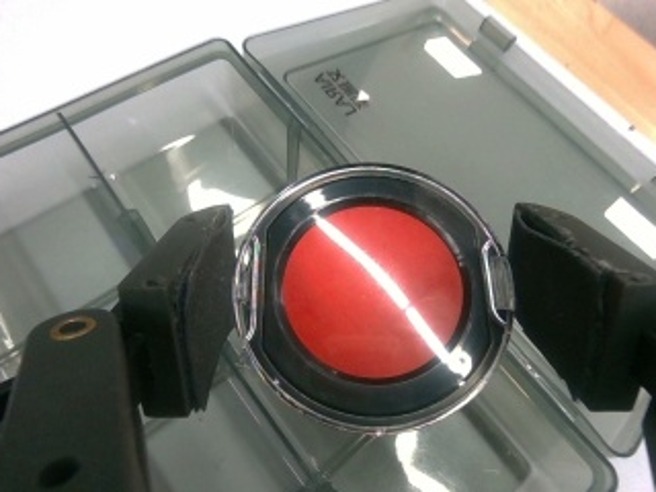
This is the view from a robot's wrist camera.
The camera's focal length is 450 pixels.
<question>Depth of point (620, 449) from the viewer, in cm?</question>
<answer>~16.2 cm</answer>
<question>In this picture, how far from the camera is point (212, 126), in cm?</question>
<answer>~20.4 cm</answer>
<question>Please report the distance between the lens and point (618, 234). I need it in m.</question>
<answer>~0.198 m</answer>
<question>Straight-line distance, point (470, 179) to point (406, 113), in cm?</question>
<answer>~4.5 cm</answer>
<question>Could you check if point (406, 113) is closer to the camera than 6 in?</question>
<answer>no</answer>
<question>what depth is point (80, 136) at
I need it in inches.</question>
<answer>~7.7 in</answer>
